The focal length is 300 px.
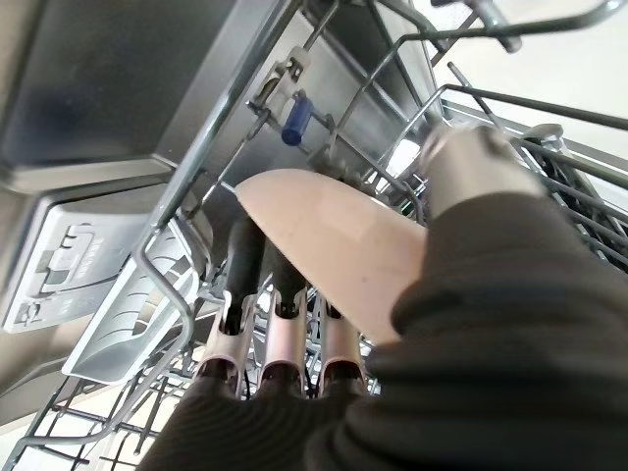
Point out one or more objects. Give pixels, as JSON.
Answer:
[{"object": "plate", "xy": [334, 245]}]

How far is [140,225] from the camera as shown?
191 mm

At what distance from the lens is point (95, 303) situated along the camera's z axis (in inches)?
8.87

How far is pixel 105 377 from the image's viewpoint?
0.23m

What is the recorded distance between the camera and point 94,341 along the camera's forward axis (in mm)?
216
